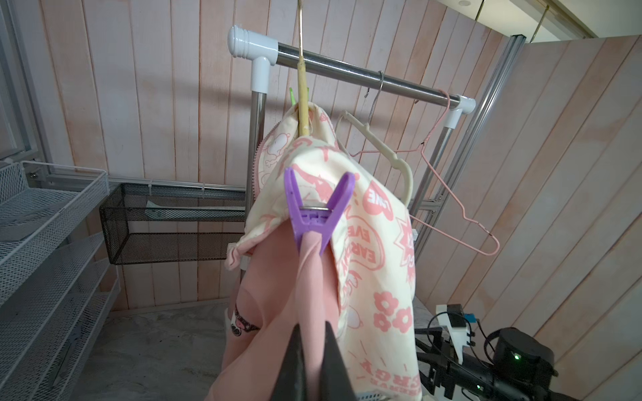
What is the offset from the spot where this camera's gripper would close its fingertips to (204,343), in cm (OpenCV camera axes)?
(-30.3, 30.3, 51.9)

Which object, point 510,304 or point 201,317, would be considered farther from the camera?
point 510,304

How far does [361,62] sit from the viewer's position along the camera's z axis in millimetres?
629

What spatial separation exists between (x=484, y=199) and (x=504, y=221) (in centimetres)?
9.1

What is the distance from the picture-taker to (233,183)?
0.642 meters

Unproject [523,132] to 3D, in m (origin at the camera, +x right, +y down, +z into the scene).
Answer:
(0.666, -0.220, 0.719)

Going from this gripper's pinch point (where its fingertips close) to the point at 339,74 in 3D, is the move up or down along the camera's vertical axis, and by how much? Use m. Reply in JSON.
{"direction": "up", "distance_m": 0.225}

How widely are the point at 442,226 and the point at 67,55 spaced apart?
1188 millimetres

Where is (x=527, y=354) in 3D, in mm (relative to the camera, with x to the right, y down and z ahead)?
(338, 221, 356)

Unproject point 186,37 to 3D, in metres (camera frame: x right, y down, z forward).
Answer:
(-0.273, -0.333, 0.476)

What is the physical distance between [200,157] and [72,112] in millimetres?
243

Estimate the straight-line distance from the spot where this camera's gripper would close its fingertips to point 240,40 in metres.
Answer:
0.282

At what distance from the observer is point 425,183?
1.680ft

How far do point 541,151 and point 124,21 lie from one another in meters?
1.097

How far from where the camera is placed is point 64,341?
350 millimetres

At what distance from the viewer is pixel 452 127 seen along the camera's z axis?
1.514 feet

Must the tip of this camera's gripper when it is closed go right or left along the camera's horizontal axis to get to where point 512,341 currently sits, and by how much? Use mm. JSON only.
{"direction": "right", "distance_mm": 333}

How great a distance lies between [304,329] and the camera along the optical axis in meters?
0.077

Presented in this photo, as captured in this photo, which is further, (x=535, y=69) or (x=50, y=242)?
(x=535, y=69)

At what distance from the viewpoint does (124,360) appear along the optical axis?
0.542m

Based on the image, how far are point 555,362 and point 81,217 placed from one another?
1.177 metres

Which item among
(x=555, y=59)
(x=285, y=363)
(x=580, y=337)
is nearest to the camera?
(x=285, y=363)

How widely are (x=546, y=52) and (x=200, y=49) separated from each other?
0.965m

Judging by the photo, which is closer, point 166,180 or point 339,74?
point 339,74

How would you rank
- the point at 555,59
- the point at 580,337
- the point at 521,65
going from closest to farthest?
the point at 580,337 → the point at 555,59 → the point at 521,65

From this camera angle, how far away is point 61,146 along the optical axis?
475 millimetres

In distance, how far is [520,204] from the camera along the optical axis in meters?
0.723
